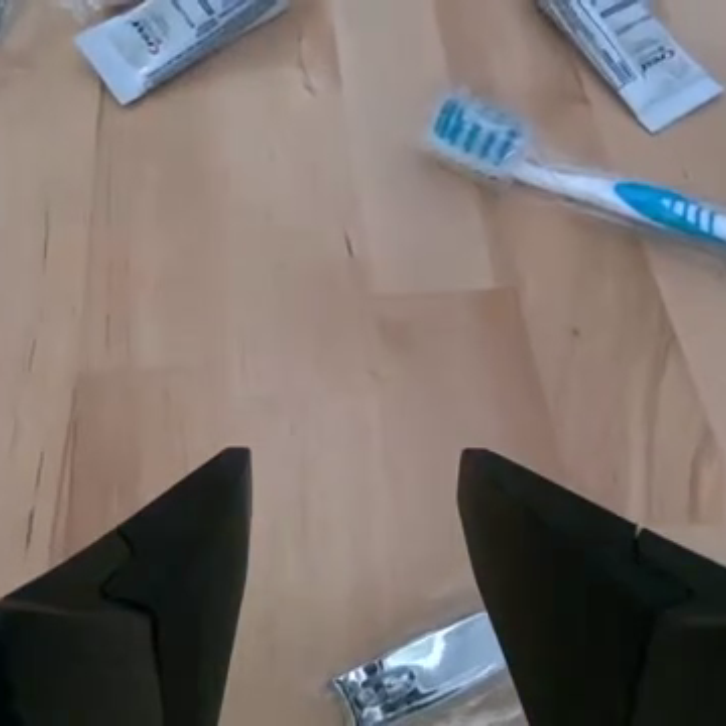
During a left-to-right gripper sweep in the camera's view, is the toothbrush at (476,130) reached before or after the gripper's present spot?
Answer:
After.
To keep clear of the toothpaste tube at (642,61), which way should the gripper head, left or right, from the camera's view?
Answer:
Left.
If a person looks straight into the lens, is the toothpaste tube at (642,61) on their left side relative to the toothbrush at (476,130)?
Answer:
Yes.
